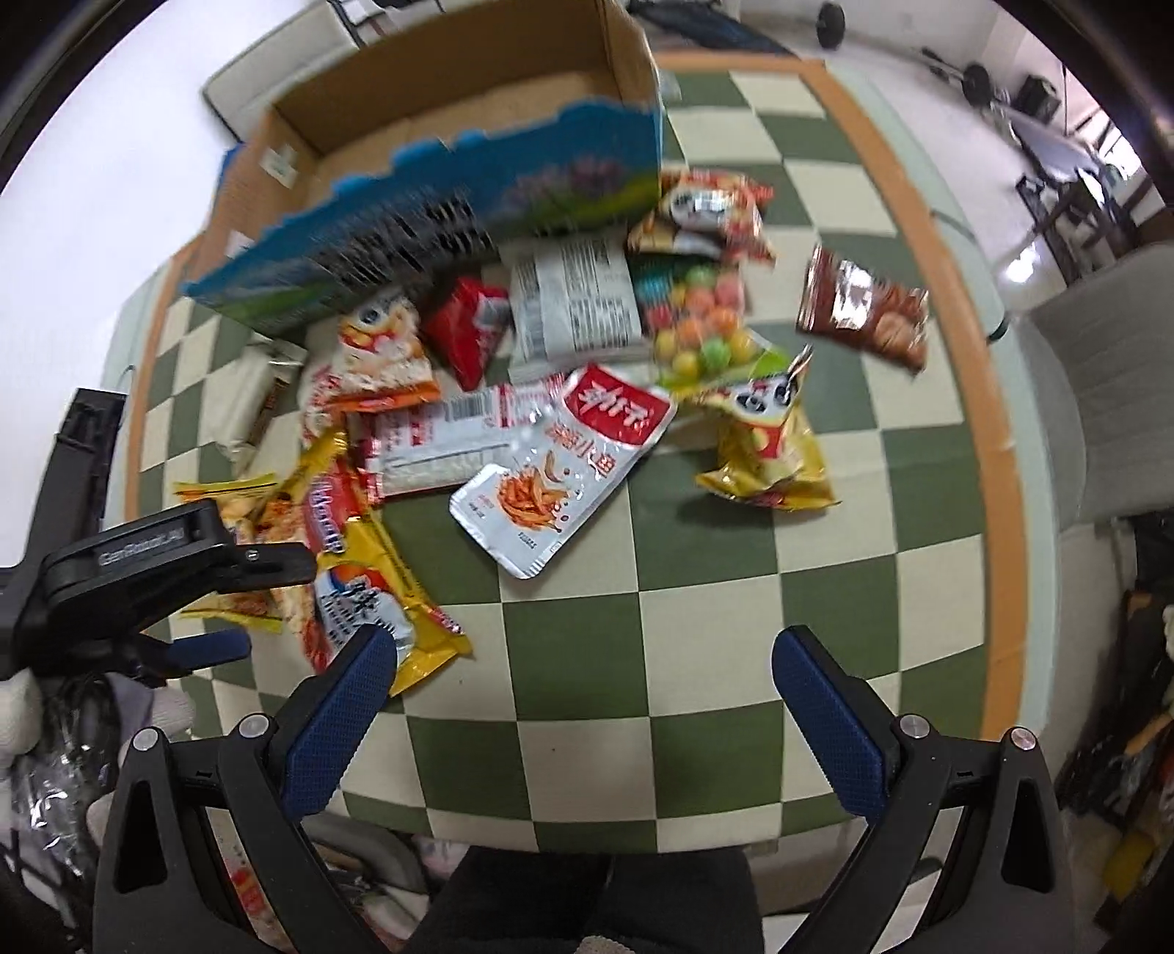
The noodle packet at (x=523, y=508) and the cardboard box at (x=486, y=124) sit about 34.2cm from each other.
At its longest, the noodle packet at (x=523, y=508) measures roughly 11.9cm.
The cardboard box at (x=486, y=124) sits 28.9cm from the camera.
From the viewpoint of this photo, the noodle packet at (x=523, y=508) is 23.0cm away.
